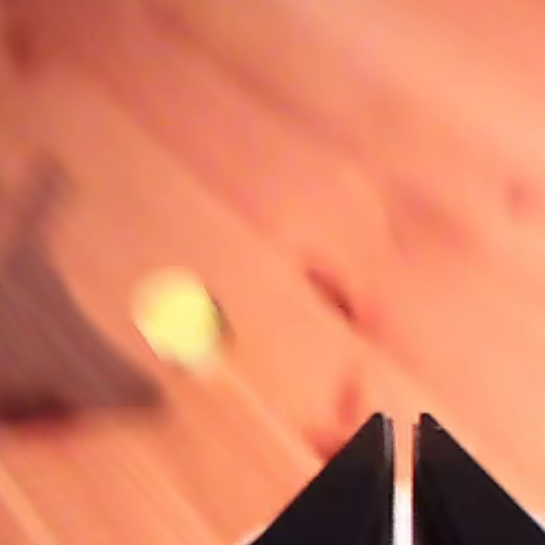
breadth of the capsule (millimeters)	33
